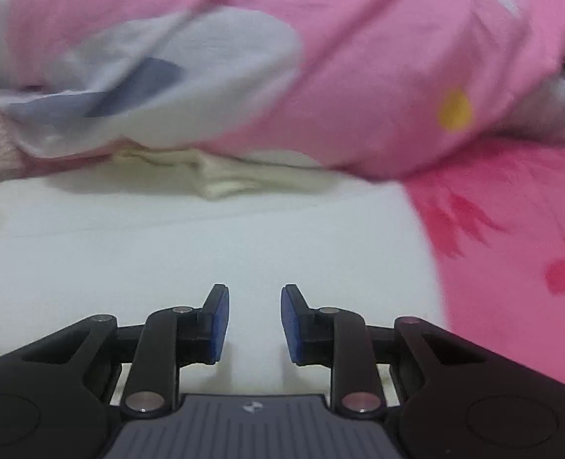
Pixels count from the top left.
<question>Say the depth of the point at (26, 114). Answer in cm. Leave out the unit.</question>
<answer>31</answer>
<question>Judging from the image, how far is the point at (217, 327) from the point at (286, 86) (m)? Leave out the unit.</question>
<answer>0.24</answer>
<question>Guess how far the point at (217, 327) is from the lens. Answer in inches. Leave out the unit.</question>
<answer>4</answer>
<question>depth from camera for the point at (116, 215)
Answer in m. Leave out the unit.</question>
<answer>0.30</answer>
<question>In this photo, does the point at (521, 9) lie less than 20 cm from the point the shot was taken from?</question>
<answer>No.</answer>
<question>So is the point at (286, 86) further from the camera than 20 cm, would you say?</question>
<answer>Yes.</answer>
